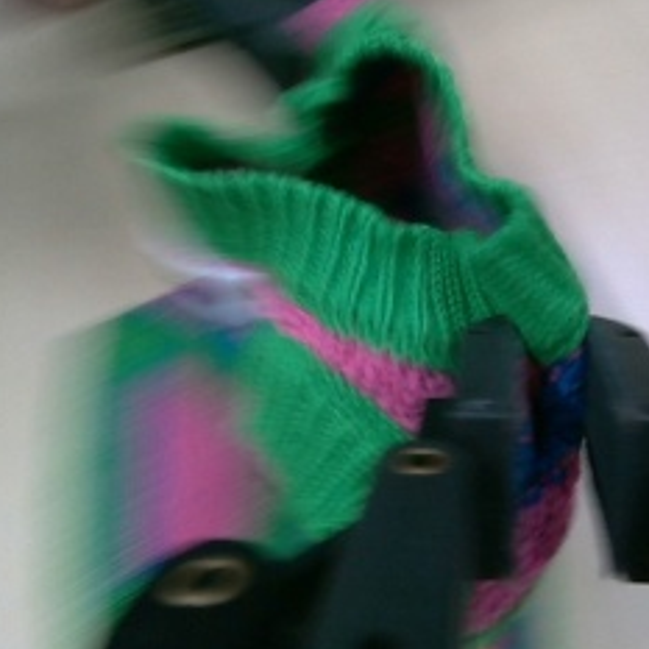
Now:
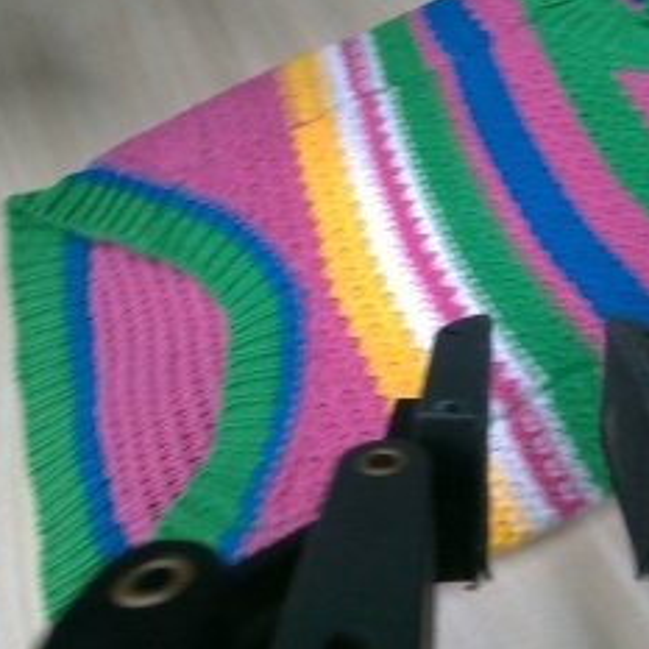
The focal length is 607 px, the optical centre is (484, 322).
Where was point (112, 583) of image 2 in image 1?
on the gripper
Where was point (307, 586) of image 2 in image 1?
on the gripper
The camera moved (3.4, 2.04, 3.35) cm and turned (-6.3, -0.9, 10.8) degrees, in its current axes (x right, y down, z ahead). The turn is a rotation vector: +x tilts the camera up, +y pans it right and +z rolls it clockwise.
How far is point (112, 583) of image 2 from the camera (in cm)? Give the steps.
Match in image 1: it moves with the camera, so can't triangulate
Depth by eye ~ 5.6 cm
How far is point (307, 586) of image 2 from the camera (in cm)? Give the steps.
Match in image 1: it moves with the camera, so can't triangulate
Depth by eye ~ 5.2 cm
